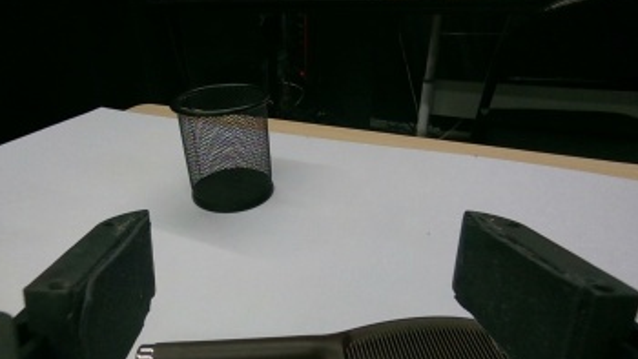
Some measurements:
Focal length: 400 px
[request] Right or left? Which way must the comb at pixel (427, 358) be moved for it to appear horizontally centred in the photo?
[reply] Left
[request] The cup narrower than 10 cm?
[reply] Yes
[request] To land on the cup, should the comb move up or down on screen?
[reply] Up
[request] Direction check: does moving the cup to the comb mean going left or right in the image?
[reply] Right
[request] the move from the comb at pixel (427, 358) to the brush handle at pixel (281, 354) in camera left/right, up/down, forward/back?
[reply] 8.0 cm left, 0.2 cm up, 0.2 cm forward
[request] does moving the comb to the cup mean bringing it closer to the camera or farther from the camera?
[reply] Farther
